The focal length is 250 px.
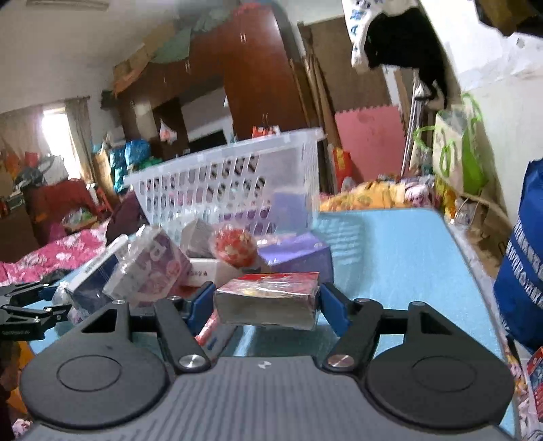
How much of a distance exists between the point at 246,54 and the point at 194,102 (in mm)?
1246

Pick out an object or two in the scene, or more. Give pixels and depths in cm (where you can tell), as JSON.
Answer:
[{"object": "purple box", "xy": [295, 258], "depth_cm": 19.2}, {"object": "red round packet", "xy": [234, 248], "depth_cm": 21.0}, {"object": "basket", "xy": [231, 190], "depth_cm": 27.9}, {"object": "blue bag", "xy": [523, 265]}]

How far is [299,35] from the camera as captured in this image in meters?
2.29

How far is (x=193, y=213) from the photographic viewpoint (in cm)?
31.3

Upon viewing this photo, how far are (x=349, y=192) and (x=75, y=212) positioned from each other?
118.04 inches

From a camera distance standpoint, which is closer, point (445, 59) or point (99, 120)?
point (445, 59)

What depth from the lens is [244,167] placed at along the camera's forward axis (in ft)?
0.85

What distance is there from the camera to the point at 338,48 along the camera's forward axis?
7.282ft

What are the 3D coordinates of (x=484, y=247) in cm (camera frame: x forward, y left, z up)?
(62.1, -72.8, -6.6)

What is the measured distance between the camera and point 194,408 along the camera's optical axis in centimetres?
4.1

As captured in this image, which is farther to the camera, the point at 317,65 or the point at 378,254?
the point at 317,65

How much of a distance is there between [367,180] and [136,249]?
2742 millimetres

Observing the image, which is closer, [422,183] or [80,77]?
[422,183]

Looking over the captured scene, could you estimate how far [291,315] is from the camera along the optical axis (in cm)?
11.5

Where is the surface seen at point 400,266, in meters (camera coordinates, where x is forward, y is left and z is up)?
(0.210, -0.122, -0.036)

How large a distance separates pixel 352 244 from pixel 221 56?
2.79 metres

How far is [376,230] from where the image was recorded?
0.941 feet

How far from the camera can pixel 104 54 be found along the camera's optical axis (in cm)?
265.7
